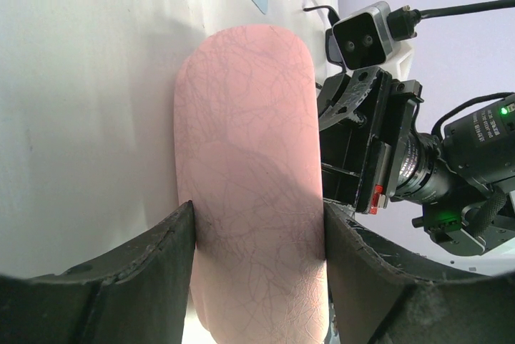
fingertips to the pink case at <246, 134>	4 cm
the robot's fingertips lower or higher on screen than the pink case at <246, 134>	lower
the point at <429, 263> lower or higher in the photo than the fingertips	lower
